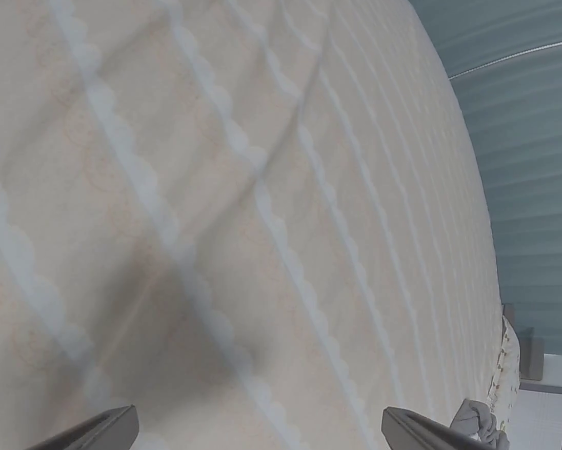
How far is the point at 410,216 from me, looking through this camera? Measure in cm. Approximately 36.4 centimetres
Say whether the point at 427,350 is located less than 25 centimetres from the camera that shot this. Nope
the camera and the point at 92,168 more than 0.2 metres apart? Nope
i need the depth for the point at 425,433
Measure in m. Approximately 0.056 metres
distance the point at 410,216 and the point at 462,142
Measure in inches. Approximately 26.8 inches
